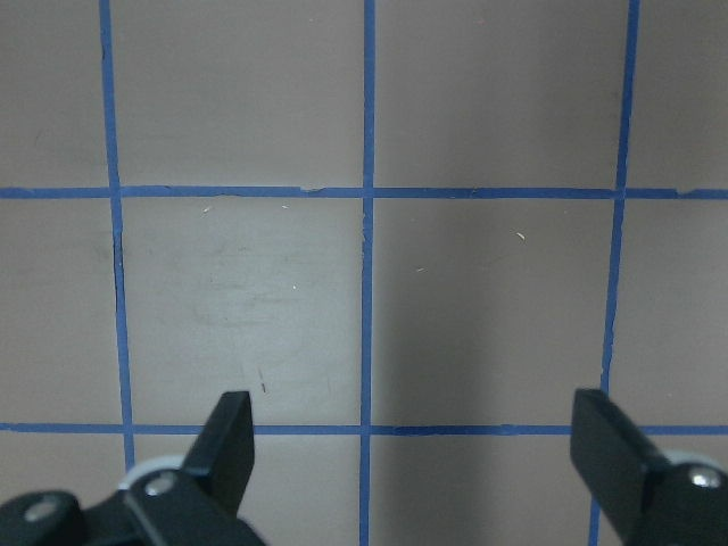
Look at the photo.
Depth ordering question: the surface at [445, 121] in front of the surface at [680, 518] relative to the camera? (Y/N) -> N
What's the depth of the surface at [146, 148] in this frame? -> roughly 0.498 m
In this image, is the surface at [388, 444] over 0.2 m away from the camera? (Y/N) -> Y
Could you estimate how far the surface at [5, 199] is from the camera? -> roughly 0.505 m
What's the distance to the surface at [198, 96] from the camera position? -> roughly 0.492 m
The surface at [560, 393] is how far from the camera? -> roughly 0.537 m
